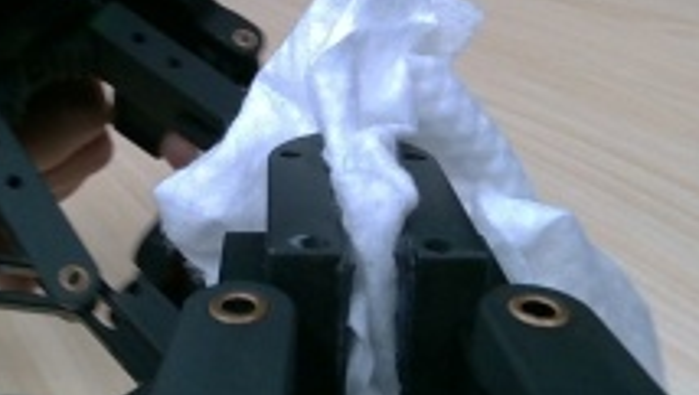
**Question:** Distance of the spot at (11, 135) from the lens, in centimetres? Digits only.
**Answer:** 13.9

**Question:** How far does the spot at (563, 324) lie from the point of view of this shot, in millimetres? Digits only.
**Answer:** 69

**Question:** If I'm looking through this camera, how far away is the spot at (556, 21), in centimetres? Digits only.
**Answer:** 45.3

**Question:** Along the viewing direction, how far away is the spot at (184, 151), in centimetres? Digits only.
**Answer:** 17.8

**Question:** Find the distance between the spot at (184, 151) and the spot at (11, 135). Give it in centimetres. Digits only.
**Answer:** 4.8

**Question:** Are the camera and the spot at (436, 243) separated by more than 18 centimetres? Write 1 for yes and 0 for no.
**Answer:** 0

